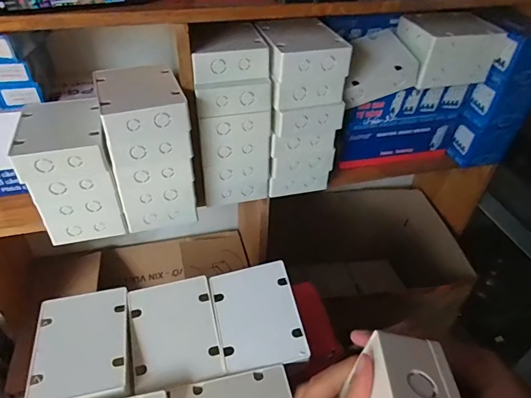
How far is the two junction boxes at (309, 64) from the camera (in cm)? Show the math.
Edges: (256, 23), (342, 100)
True span ≈ 17.5 cm
Span in the image = sqrt((342 - 256)^2 + (100 - 23)^2) = 115 px
Focal length ≈ 390 px
Depth = focal length * true span / span in the image = 390 * 17.5 / 115 = 59.3 cm
